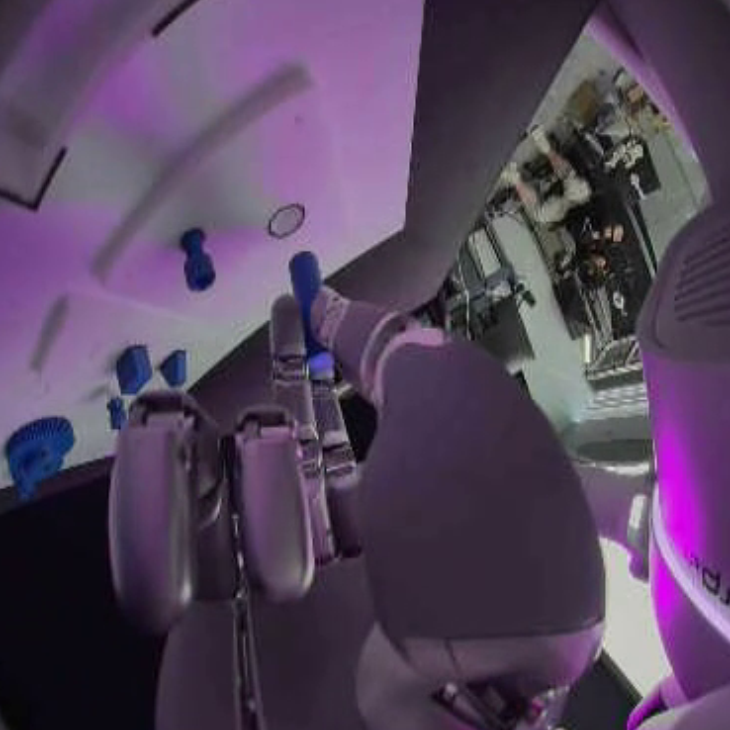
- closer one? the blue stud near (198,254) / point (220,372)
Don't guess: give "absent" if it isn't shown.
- The blue stud near (198,254).
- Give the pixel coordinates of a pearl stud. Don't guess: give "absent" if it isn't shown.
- absent
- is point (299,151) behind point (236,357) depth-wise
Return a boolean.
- False
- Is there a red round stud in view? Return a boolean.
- False
